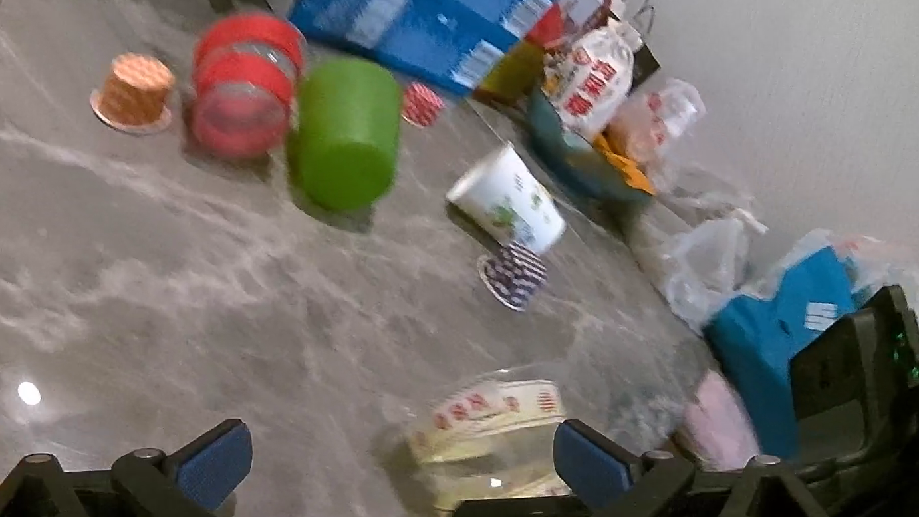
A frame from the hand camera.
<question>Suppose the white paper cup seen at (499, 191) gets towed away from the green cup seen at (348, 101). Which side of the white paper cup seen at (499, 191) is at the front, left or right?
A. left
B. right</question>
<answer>B. right</answer>
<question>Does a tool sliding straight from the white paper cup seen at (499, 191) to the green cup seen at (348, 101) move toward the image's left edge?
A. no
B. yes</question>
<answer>B. yes</answer>
